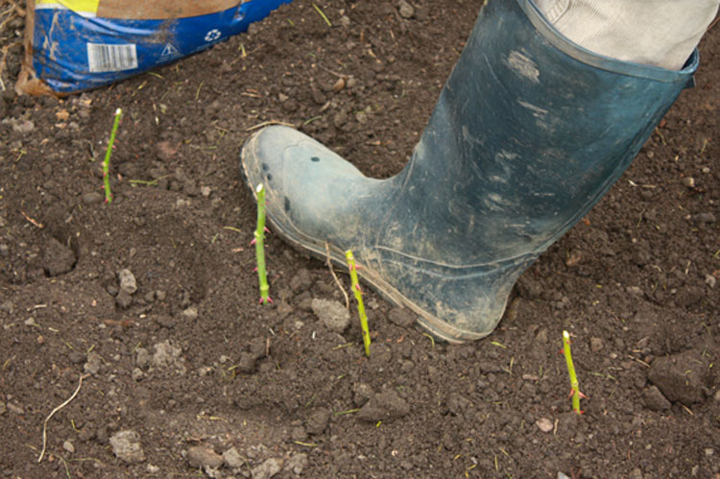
Grasp planning: width of the small stone in soil at (680, 376), in cm? 5.2 cm
Roughly how far is the boot sole at (365, 274) from the green plant cutting at (261, 246) in the actual scene, in cm? 12.4 cm
how far away is the small stone in soil at (680, 376) from the barcode on label at (111, 57)
In cm, please. 68.9 cm
The barcode on label at (111, 57) and the green plant cutting at (261, 246): which one is nearer to the camera? The green plant cutting
how long the boot sole at (365, 274) in real life
In cm, please. 28.4 cm
From end to end, how long is the barcode on label at (111, 57), in cm? 5.5 cm
